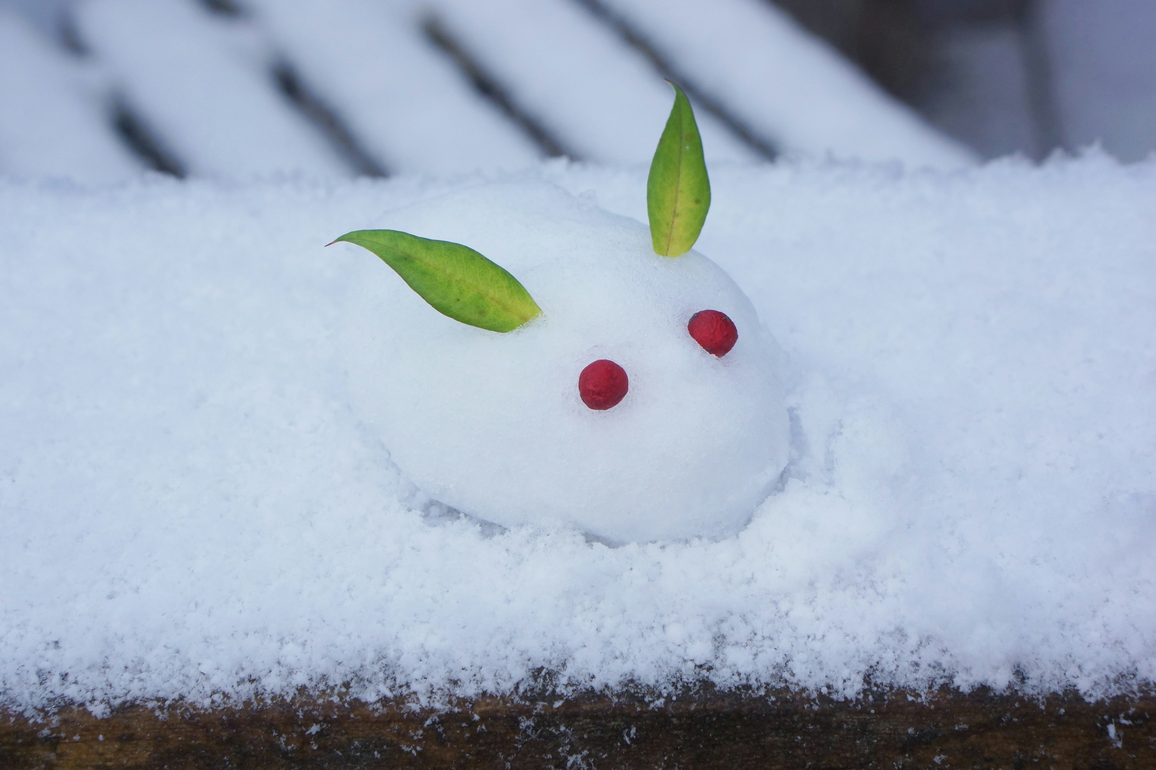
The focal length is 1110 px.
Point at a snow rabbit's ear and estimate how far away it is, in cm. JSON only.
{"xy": [452, 278], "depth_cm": 20.3}
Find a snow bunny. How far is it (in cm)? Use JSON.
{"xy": [570, 357], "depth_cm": 20.9}
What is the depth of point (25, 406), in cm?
25.1
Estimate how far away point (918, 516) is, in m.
0.232
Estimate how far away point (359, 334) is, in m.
0.231
